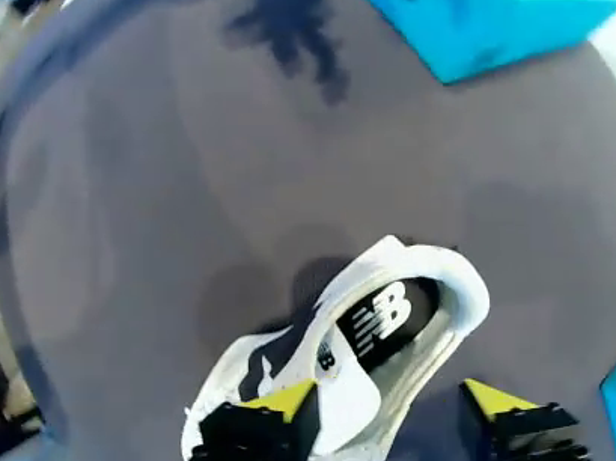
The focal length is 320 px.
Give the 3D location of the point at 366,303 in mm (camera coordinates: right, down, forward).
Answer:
(41, 52, 219)

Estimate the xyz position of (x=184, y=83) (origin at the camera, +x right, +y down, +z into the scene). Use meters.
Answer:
(-0.139, -0.154, 0.295)

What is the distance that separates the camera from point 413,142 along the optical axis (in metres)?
0.274

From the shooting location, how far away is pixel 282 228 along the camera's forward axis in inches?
10.65

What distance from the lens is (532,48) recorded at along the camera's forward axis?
255mm

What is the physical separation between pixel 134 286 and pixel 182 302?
5.7cm

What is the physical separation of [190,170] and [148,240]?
0.074 metres

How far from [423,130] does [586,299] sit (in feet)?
0.865

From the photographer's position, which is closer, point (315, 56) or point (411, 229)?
point (411, 229)

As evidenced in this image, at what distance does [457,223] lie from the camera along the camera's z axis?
0.865 feet

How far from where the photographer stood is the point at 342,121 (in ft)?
0.919

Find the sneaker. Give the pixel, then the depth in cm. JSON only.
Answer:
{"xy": [372, 333], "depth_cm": 21.9}

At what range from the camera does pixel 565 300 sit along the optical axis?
24.7 centimetres

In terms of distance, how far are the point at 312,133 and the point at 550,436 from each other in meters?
0.275

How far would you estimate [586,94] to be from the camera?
27.6 centimetres

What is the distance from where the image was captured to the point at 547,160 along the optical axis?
267 mm

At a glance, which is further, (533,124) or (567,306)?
(533,124)
